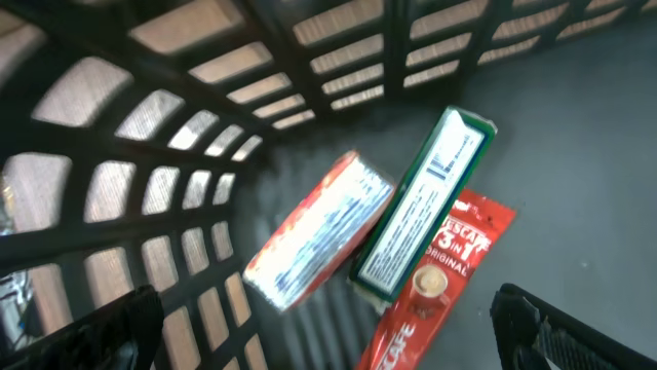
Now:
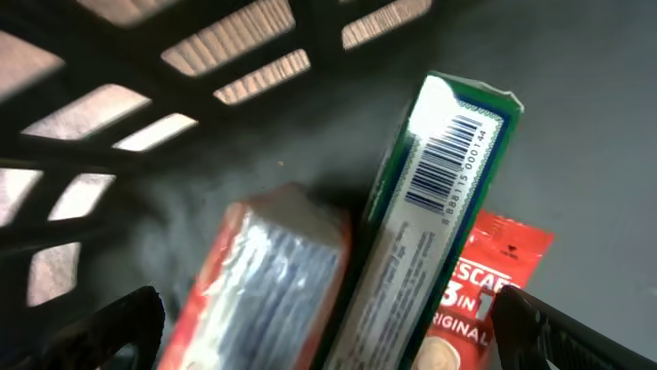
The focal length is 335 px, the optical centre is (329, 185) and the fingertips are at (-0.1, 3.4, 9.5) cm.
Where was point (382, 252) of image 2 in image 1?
[409, 198]
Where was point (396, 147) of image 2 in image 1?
[425, 143]
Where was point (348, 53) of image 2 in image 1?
[405, 90]
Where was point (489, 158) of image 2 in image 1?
[474, 155]
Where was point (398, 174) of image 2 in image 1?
[424, 157]
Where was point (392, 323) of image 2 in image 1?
[409, 237]
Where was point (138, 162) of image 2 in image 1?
[276, 135]
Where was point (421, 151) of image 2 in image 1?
[437, 147]
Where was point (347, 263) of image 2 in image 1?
[391, 198]
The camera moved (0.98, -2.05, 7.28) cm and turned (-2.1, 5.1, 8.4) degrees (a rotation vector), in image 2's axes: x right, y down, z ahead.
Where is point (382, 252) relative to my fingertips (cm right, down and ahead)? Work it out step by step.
Match in image 1: (409, 198)
Lens distortion: small
With the camera's turn undone = (409, 198) rotated by (2.1, -5.1, -8.4) degrees = (378, 176)
Shift in y = 176 - 252 = -76 px
Pixels from centre = 176 - 185 = -9 px
Depth = (focal length · move down - pixels from centre · move ahead) / shift = (335 · (-2.05) - (-9) · 7.28) / (-76) = (-686.75 - (-65.52)) / (-76) = -621.23 / (-76) = 8.2 cm
Right of the camera = (x - centre x) · depth / focal length = (382 - 329) · 8.2 / 335 = 1.3 cm
Down from the camera = (y - centre y) · depth / focal length = (252 - 185) · 8.2 / 335 = 1.6 cm
Offset = (right, down, depth) - fingertips = (1.3, 1.6, 8.2) - (-0.1, 3.4, 9.5) = (1.4, -1.8, -1.3) cm
Would the fingertips close on that exact spot? no
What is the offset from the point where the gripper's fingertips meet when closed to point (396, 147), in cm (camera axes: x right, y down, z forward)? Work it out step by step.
Match in image 1: (425, 143)
Lens distortion: small
With the camera's turn undone = (425, 143) rotated by (2.1, -5.1, -8.4) degrees = (386, 120)
Shift in y = 120 - 147 = -27 px
Pixels from centre = 120 - 185 = -65 px
Depth = (focal length · move down - pixels from centre · move ahead) / shift = (335 · (-2.05) - (-65) · 7.28) / (-27) = (-686.75 - (-473.2)) / (-27) = -213.55 / (-27) = 7.9 cm
Right of the camera = (x - centre x) · depth / focal length = (396 - 329) · 7.9 / 335 = 1.6 cm
Down from the camera = (y - centre y) · depth / focal length = (147 - 185) · 7.9 / 335 = -0.9 cm
Offset = (right, down, depth) - fingertips = (1.6, -0.9, 7.9) - (-0.1, 3.4, 9.5) = (1.7, -4.3, -1.6) cm
Would the fingertips close on that exact spot? no
